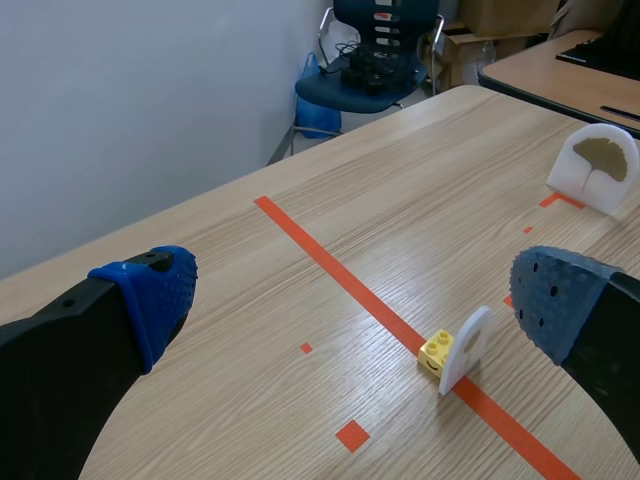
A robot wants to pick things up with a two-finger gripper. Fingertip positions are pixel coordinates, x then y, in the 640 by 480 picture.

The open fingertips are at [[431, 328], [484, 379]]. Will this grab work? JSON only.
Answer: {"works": true}

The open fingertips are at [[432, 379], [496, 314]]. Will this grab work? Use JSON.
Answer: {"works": true}

